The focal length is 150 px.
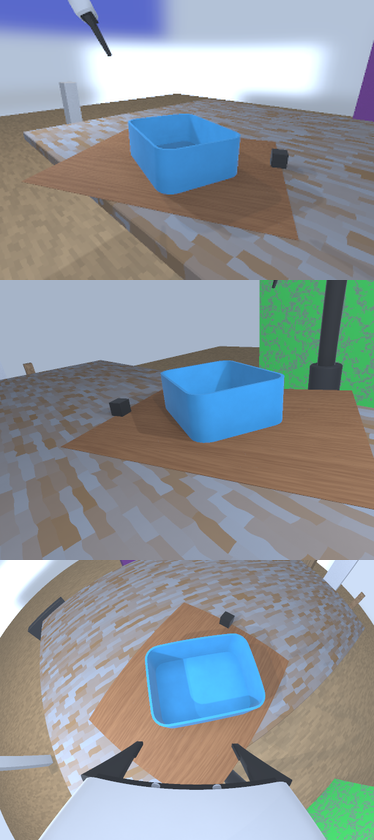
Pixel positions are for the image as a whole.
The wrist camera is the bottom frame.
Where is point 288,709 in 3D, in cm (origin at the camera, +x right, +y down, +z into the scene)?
(29.7, 2.8, 38.5)

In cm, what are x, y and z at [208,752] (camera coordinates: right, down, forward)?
(5.5, 13.2, 37.2)

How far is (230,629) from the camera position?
447mm

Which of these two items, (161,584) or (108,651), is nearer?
(108,651)

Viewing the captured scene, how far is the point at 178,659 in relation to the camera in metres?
0.425

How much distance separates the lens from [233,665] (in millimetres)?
417

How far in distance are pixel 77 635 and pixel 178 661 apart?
45.9 cm

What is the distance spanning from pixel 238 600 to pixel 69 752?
0.811m

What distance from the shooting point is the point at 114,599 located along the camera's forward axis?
0.516 meters

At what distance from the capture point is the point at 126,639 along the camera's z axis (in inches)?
18.06

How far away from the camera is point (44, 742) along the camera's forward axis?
41.17 inches

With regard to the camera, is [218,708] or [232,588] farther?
[232,588]

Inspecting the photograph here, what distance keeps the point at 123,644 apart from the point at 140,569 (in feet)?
1.634

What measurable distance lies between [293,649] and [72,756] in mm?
822

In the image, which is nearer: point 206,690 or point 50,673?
point 206,690

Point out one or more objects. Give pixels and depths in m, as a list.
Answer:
- bin [202,680]: 0.411 m
- cube [226,619]: 0.417 m

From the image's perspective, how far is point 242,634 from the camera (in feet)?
1.451

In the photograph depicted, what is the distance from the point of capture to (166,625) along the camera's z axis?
0.461 m
